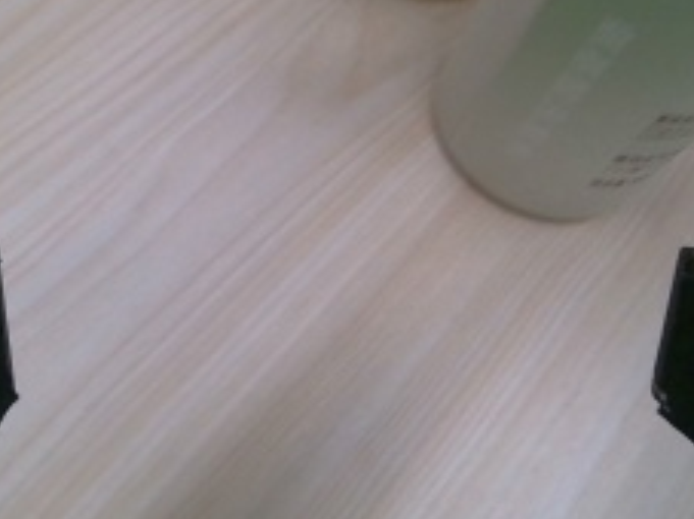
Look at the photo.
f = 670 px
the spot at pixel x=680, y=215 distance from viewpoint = 249 millimeters
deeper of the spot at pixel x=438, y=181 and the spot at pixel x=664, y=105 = the spot at pixel x=438, y=181
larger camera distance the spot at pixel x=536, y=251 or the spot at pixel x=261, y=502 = the spot at pixel x=536, y=251
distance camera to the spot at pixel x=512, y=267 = 226 millimeters
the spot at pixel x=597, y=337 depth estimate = 221 millimeters
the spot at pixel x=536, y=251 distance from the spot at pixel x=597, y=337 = 33 millimeters
